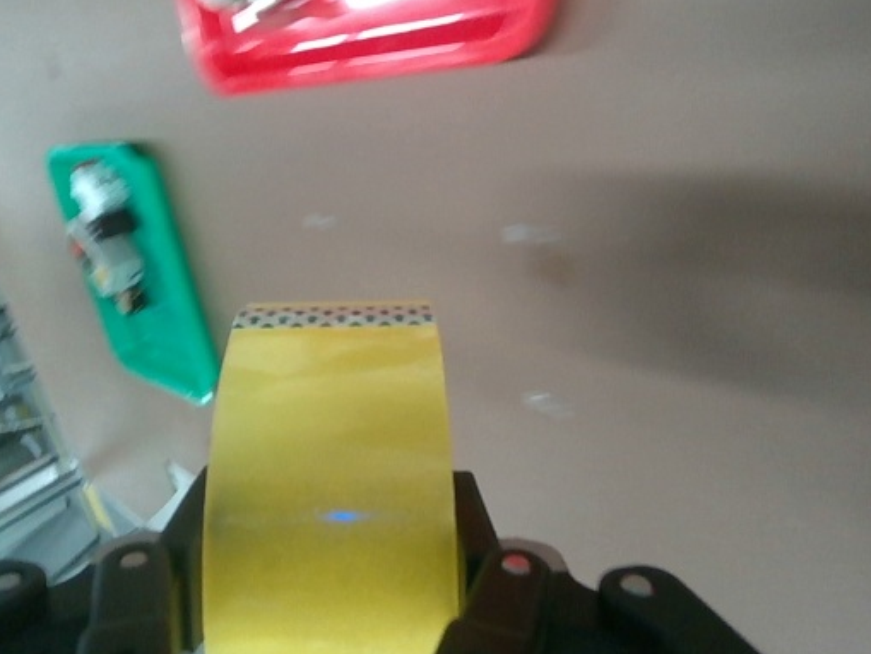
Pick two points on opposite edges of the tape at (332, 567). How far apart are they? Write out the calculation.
Actual size ≈ 5.1 cm
Opposite edges: (207, 487), (452, 487)
Size in pixels = 452 - 207 = 245 px
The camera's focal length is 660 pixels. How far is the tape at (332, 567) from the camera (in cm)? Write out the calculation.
Depth = focal length * actual size / size in pixels = 660 * 5.1 / 245 = 13.7 cm
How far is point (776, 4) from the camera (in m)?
0.293
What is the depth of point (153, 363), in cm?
92.3
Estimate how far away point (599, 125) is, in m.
0.371
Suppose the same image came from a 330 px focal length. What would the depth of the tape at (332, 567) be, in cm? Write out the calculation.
Depth = focal length * actual size / size in pixels = 330 * 5.1 / 245 = 6.9 cm
